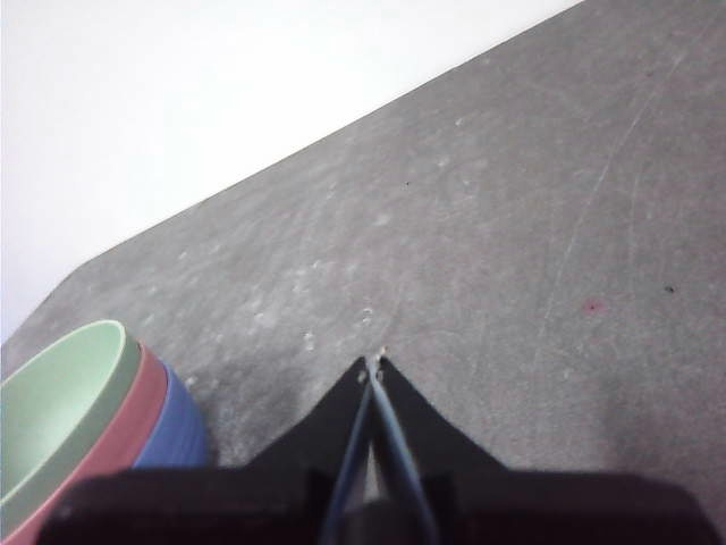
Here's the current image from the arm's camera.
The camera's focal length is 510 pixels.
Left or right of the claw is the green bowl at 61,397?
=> Left.
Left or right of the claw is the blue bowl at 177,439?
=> Left.
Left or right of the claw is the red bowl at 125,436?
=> Left.
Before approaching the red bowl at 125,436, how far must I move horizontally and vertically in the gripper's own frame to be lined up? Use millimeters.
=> You'd move 118 mm left and 90 mm down.
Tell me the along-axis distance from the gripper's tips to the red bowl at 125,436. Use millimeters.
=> Around 96 mm forward.
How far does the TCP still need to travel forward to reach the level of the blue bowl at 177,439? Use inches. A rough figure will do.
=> 5 in ahead.
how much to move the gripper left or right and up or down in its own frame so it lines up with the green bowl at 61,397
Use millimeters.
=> You'd move 207 mm left and 130 mm down.
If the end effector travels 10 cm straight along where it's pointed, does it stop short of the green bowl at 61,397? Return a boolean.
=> True
